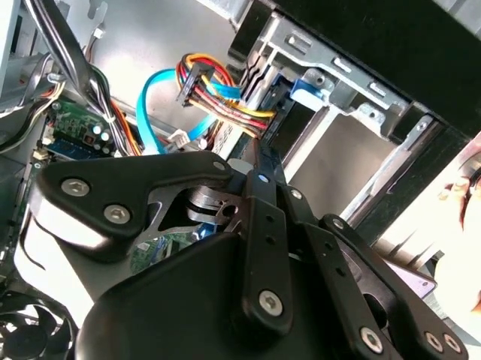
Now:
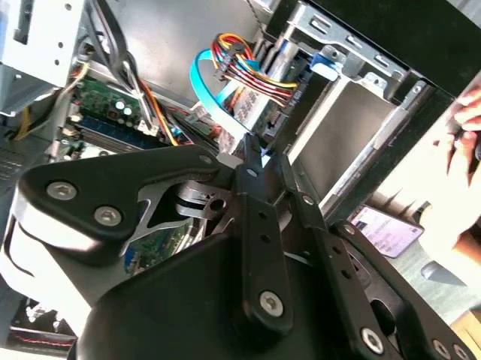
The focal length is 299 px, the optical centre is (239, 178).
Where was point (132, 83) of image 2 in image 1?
[103, 106]
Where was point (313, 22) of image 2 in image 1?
[290, 39]
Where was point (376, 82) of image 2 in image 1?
[371, 115]
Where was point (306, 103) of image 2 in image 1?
[287, 138]
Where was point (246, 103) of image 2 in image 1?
[224, 134]
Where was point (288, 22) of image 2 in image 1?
[260, 38]
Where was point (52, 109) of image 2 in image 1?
[27, 129]
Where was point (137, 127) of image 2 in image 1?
[113, 154]
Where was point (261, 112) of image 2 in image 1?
[235, 146]
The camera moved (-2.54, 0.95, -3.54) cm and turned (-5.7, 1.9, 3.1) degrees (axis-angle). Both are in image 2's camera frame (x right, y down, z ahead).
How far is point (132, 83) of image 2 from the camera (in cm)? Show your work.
Same point in image 1: (103, 106)
Lens distortion: small
Corrected for the turn = (103, 106) rotated by (5.7, -1.9, -3.1) degrees = (82, 80)
Parallax in x = 82 - 132 = -50 px
Pixels from centre = 82 - 239 = -157 px
Depth = (focal length * move right - pixels from centre * move ahead) / parallax = (299 * (-2.54) - (-157) * (-3.54)) / (-50) = (-759.46 - 555.78) / (-50) = -1315.24 / (-50) = 26.3 cm
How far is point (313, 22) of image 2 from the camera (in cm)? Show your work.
Same point in image 1: (290, 39)
Lens distortion: small
Corrected for the turn = (290, 39) rotated by (5.7, -1.9, -3.1) degrees = (274, -1)
Parallax in x = 274 - 313 = -39 px
Pixels from centre = 274 - 239 = 35 px
Depth = (focal length * move right - pixels from centre * move ahead) / parallax = (299 * (-2.54) - 35 * (-3.54)) / (-39) = (-759.46 - (-123.9)) / (-39) = -635.56 / (-39) = 16.3 cm
